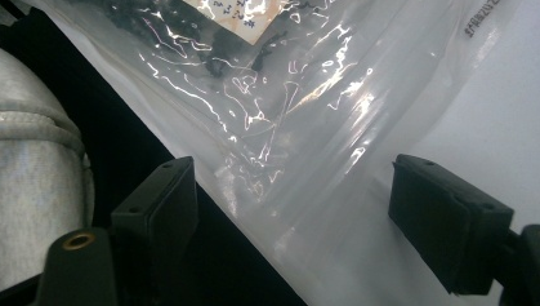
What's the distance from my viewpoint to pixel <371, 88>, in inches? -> 5.2
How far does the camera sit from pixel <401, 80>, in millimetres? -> 132
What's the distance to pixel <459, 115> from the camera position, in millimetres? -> 127
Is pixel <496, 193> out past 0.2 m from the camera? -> no
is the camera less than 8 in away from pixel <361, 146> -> yes
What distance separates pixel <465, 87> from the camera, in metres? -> 0.131
